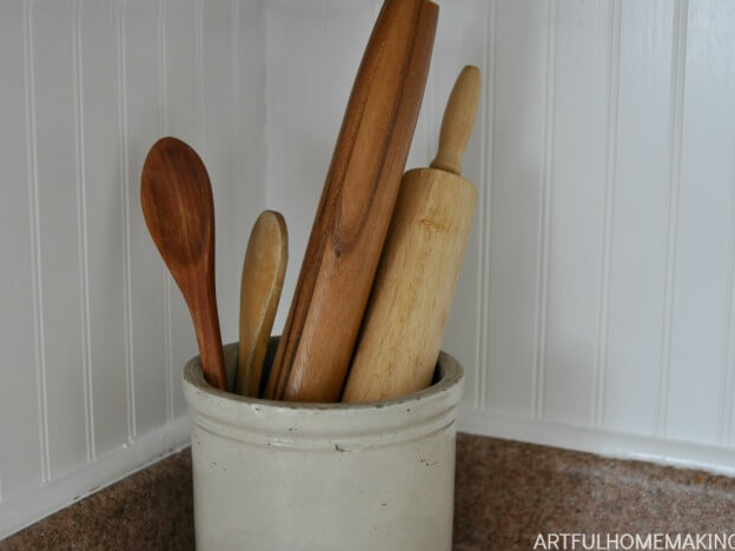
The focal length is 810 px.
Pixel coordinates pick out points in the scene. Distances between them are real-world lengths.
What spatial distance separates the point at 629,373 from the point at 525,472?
0.10 m

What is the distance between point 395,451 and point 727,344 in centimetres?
25

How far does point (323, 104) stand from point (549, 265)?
21 centimetres

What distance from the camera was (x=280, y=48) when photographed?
641 mm

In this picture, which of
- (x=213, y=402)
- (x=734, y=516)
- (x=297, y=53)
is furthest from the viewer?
(x=297, y=53)

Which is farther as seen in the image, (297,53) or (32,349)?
(297,53)

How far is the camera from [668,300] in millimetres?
545

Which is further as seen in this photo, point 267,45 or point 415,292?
point 267,45

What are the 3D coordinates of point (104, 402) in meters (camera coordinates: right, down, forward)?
(-0.17, 0.08, 0.51)

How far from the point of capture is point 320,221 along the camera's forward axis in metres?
0.47

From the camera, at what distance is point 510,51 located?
0.57 m

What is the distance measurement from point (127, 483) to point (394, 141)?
0.92 feet

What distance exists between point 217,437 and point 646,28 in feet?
1.24

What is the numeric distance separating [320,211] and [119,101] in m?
0.15

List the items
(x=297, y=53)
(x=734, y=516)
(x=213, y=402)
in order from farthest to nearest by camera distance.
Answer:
(x=297, y=53) > (x=734, y=516) > (x=213, y=402)

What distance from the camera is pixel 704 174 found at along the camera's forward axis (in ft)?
1.73

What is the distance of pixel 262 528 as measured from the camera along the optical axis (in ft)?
1.45

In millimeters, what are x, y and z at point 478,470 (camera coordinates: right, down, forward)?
(82, 144, 598)

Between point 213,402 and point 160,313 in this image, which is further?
point 160,313

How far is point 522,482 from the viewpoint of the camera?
59 centimetres

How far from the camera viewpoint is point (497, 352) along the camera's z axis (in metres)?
0.60

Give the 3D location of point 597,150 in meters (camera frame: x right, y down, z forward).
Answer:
(0.16, -0.09, 0.55)

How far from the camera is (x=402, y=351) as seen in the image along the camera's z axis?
464 mm
